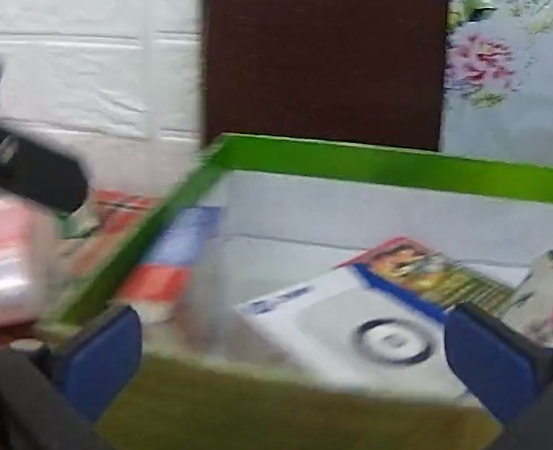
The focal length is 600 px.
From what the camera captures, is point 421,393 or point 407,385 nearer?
point 421,393

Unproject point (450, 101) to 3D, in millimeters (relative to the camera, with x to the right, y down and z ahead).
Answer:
(112, -79, 369)

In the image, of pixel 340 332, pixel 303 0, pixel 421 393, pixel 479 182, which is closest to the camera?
pixel 421 393

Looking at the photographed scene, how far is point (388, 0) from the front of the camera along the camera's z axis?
355 millimetres

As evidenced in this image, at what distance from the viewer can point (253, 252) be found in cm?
35.5

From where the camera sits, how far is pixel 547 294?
0.700 feet

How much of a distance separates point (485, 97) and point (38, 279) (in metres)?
0.286

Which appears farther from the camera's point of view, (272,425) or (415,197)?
(415,197)

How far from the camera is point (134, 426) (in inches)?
7.28

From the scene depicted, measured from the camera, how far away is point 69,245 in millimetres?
367

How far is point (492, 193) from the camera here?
0.329 m

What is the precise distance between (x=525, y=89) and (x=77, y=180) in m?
0.303

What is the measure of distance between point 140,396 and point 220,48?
280 mm

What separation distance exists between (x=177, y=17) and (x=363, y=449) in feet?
1.105

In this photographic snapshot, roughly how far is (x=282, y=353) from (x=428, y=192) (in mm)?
155

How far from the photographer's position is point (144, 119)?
446mm

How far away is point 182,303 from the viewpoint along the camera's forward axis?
0.216 m

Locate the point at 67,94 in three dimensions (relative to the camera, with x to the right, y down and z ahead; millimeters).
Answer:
(-167, -101, 450)

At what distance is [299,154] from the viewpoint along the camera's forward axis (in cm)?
34.7

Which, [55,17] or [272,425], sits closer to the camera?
[272,425]

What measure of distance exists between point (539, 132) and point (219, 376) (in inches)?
11.56

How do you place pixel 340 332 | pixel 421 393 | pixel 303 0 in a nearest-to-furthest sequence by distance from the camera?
pixel 421 393, pixel 340 332, pixel 303 0

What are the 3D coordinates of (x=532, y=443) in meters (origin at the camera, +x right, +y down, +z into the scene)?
(0.031, 0.027, 0.066)
